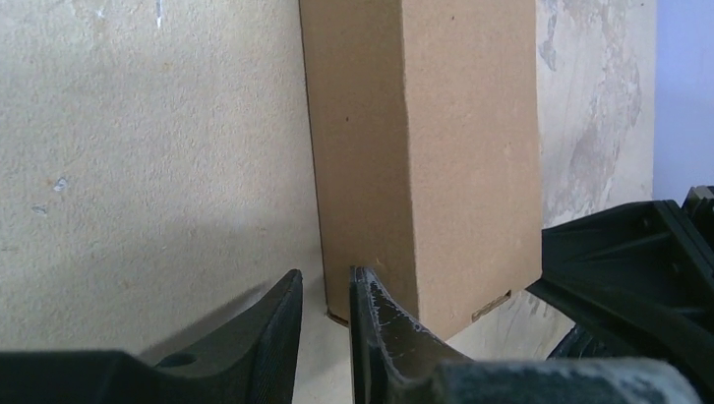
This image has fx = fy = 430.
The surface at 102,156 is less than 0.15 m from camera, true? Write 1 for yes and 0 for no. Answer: 1
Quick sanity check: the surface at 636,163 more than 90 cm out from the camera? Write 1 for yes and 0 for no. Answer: 0
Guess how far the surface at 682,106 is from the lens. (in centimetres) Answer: roughly 59.1 cm
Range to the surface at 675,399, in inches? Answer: roughly 1.3 in
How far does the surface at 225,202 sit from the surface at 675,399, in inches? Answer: roughly 5.1 in
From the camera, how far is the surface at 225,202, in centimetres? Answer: roughly 14.2 cm
